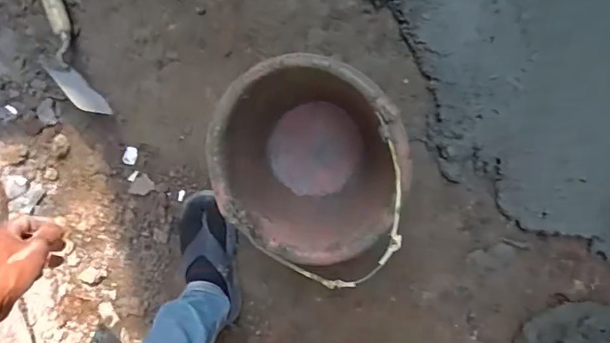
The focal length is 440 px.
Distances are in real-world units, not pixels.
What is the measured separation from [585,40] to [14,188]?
1104mm

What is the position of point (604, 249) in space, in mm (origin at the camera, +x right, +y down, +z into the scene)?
(526, 136, 759)

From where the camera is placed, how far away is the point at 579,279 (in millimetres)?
776

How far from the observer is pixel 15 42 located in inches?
34.55

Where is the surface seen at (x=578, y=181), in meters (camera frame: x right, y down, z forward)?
(0.468, 0.017, 0.738)

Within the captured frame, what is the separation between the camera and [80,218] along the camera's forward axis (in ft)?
3.013

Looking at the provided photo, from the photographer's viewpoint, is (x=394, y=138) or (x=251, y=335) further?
(x=251, y=335)

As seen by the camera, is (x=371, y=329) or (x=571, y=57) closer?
(x=571, y=57)

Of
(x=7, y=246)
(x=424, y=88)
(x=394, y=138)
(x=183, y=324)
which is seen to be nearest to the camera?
(x=7, y=246)

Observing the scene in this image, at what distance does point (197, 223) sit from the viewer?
81.0 cm

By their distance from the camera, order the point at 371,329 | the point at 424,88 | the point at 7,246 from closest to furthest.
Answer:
the point at 7,246 → the point at 424,88 → the point at 371,329

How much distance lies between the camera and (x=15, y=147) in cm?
89.2

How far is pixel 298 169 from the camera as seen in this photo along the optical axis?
31.65 inches

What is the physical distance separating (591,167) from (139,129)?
822 millimetres

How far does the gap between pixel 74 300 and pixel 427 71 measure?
0.843m

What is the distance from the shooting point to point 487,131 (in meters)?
0.752

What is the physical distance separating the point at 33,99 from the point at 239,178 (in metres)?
0.527

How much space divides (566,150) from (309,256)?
48.6 centimetres

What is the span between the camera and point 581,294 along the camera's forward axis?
30.18 inches

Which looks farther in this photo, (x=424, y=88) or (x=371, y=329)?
(x=371, y=329)

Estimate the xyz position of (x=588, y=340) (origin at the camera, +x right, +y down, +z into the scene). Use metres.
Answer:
(0.465, 0.276, 0.709)

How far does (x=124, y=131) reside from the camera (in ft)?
2.840

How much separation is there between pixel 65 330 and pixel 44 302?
0.239 ft
